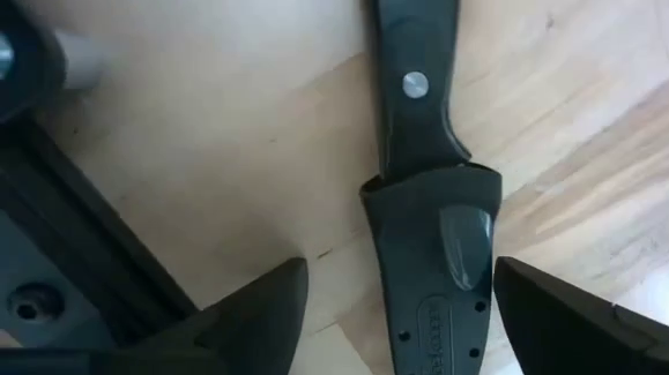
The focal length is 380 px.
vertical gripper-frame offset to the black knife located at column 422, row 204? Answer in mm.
25 millimetres up in the tool frame.

